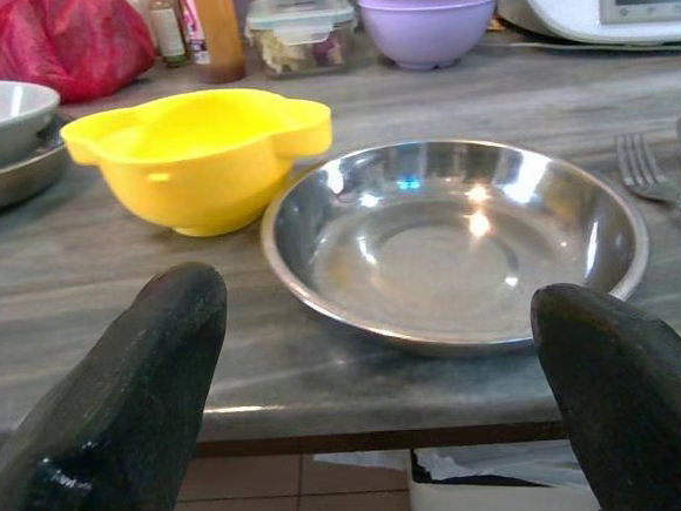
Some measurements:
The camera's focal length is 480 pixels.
Query: How far is the plate seen at <453, 240> from me, looking through this camera?
a) 156mm
b) 246mm
Result: b)
Query: For this photo, is the spot at pixel <654, 224> or the spot at pixel <499, 416> closer to the camera?
a) the spot at pixel <499, 416>
b) the spot at pixel <654, 224>
Result: a)
Query: In this picture, how far from the camera is the spot at pixel <55, 212>?
a) 670mm
b) 461mm
c) 318mm
d) 973mm
Result: c)
Query: How far into the scene is the spot at pixel <38, 203>, counting from the camera?
a) 1466mm
b) 694mm
c) 328mm
Result: c)
